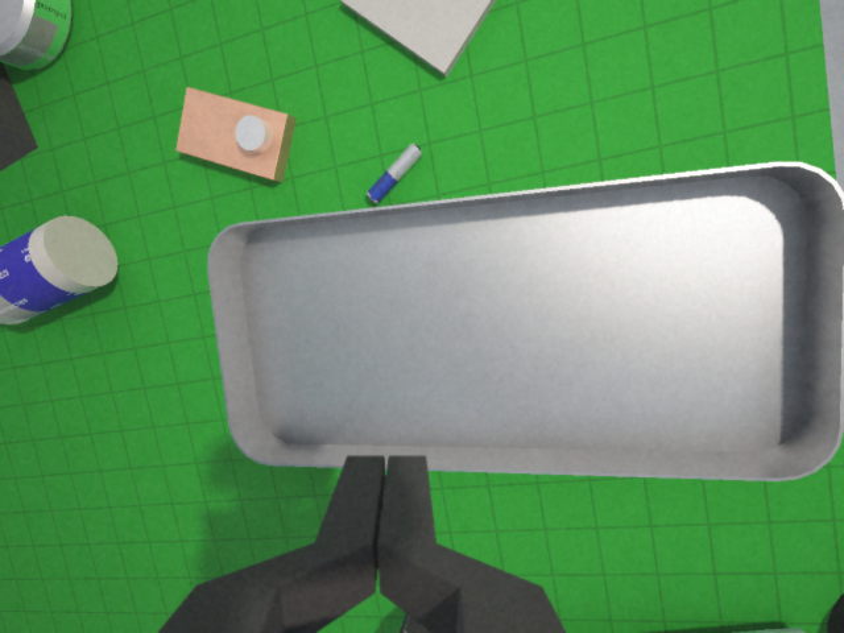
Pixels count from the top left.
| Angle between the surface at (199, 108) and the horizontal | 0 deg |
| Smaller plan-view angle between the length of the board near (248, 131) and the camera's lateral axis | 17 deg |
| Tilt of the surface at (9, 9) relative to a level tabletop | 0 deg |
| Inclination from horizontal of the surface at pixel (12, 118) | 90 deg |
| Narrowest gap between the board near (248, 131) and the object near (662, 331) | 2.9 centimetres |
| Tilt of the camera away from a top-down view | 16 deg |
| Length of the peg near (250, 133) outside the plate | 1.0 centimetres |
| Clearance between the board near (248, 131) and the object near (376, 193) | 6.5 centimetres |
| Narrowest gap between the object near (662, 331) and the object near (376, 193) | 0.6 centimetres |
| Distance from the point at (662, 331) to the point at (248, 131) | 29.3 centimetres |
